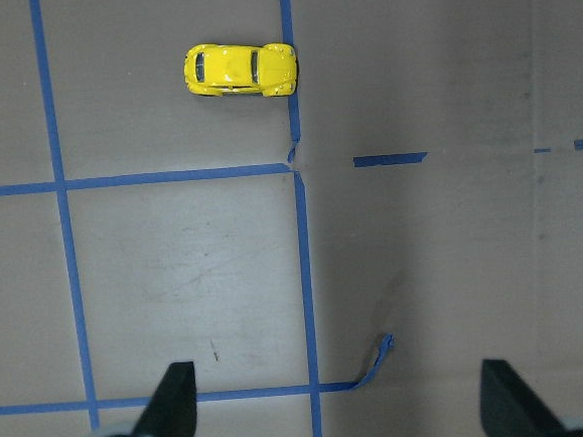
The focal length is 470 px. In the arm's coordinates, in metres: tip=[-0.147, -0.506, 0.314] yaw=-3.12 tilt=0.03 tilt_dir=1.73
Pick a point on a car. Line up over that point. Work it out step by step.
Car: pixel (228, 69)
Spot straight below the gripper: (315, 211)
Offset right in the image ≈ -0.081 m
Offset up in the image ≈ 0.137 m
Image right, in the arm's axes = (cos(yaw), sin(yaw)) = (cos(-3.12), sin(-3.12)) = (-1.000, -0.022)
Image up, in the arm's axes = (-sin(yaw), cos(yaw)) = (0.022, -1.000)
Move = offset right × image right + offset up × image up = -0.081 × (-1.000, -0.022) + 0.137 × (0.022, -1.000) = (0.084, -0.135) m
New position = tip + move = (-0.147, -0.506) + (0.084, -0.135) = (-0.063, -0.641) m
Distance to move = √(0.084² + (-0.135)²) = 0.159 m
Lined up to begin with (within 0.02 m)? 0.159 ≥ 0.02, so no
